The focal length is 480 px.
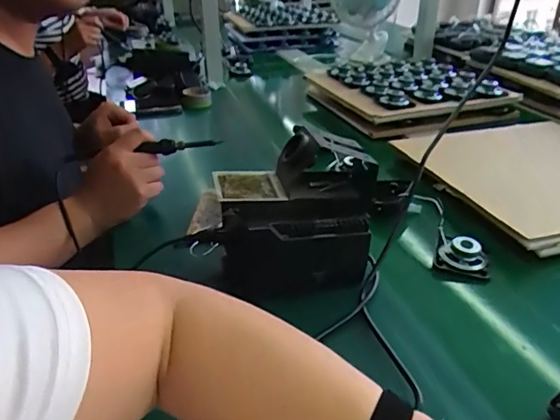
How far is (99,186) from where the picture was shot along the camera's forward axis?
25.02 inches

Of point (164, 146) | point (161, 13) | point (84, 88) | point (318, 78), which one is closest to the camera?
point (164, 146)

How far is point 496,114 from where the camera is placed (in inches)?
38.11

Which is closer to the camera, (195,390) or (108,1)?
(195,390)

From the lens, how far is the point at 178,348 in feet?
0.917

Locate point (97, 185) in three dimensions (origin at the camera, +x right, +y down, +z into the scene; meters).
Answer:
(-0.242, -0.033, 0.637)

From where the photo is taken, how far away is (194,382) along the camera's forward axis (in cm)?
28.4

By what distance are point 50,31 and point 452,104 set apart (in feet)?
3.785

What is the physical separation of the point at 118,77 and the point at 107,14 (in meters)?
0.901

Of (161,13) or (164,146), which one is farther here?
(161,13)

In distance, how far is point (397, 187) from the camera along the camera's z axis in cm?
71.6

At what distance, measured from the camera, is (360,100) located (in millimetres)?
992

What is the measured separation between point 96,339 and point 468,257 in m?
0.453

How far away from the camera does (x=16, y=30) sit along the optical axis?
2.419ft

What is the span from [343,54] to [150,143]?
1171 mm

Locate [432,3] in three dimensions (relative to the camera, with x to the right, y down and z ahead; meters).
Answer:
(0.428, -0.580, 1.345)

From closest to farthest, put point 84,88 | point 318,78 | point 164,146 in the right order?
point 164,146 < point 318,78 < point 84,88

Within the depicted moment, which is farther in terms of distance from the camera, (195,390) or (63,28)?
(63,28)

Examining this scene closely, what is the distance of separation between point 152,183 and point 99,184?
0.069 metres

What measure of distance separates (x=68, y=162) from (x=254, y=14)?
139.2cm

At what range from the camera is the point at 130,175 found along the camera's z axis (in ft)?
2.102

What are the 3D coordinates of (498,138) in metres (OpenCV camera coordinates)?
(0.366, -0.121, 0.803)

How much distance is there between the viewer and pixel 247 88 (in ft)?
4.604
